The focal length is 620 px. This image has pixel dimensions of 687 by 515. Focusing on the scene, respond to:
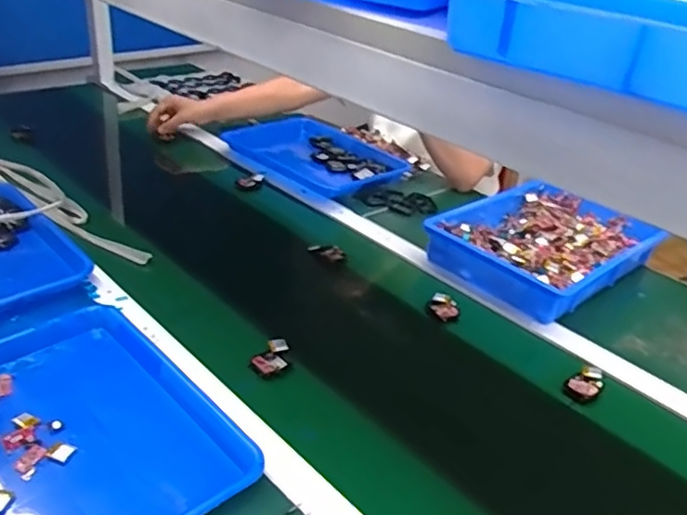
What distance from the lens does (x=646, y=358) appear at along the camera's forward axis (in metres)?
0.81

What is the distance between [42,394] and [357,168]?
69.8cm

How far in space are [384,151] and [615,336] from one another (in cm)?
57.4

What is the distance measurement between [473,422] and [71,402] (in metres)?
0.48

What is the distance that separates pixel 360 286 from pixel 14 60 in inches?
50.73

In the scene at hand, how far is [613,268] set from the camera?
2.949 ft

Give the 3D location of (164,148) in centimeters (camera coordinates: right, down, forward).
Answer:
(-35.7, -21.6, 123.1)

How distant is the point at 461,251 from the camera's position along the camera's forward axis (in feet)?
3.01

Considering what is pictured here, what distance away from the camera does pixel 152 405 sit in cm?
62.7

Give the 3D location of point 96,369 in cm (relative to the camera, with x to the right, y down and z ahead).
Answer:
(-27.1, 12.3, 65.7)

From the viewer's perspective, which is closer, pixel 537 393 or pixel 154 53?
pixel 537 393

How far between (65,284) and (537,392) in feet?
1.98

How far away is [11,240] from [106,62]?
767mm

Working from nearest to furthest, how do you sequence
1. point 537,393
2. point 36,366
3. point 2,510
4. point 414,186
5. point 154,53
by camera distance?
1. point 2,510
2. point 36,366
3. point 537,393
4. point 414,186
5. point 154,53

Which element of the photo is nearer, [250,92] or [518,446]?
[518,446]

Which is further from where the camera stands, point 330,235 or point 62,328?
point 330,235

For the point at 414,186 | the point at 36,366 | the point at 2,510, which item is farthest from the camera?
the point at 414,186

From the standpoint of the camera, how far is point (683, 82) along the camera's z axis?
268 millimetres

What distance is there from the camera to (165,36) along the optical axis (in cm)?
199.8

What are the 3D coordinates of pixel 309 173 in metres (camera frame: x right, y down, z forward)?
(-0.063, -0.154, 1.141)

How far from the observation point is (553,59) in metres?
0.30

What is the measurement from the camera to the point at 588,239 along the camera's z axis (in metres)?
1.03

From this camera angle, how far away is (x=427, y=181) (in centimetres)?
121.9
